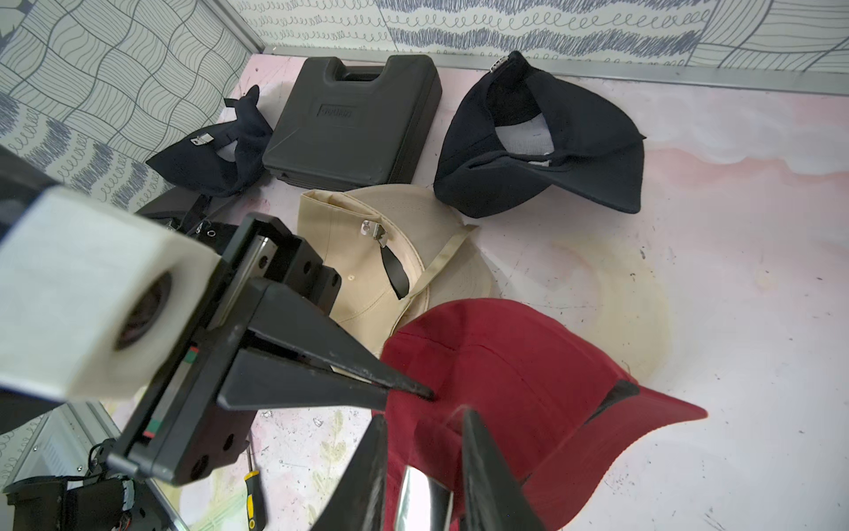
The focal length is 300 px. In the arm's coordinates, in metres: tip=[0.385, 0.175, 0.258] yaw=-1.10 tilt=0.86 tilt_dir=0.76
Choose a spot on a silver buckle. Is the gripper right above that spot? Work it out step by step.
Silver buckle: pixel (422, 497)
Where the gripper would land: (423, 428)
Offset right in the picture ≈ 0.001 m
Offset up in the picture ≈ -0.016 m
Picture right, in the arm's axes = (cos(yaw), sin(yaw)) = (cos(-1.10), sin(-1.10)) = (0.454, -0.891)
Picture up, in the arm's axes = (-sin(yaw), cos(yaw)) = (0.891, 0.454)
Move = offset right × picture right + offset up × picture up = 0.001 × (0.454, -0.891) + (-0.016) × (0.891, 0.454) = (-0.014, -0.008) m
Target = tip + move = (0.385, 0.175) + (-0.014, -0.008) = (0.371, 0.167) m
Distance to move = √((-0.014)² + (-0.008)²) = 0.016 m
Lined up (within 0.02 m)? 0.016 < 0.02, so yes
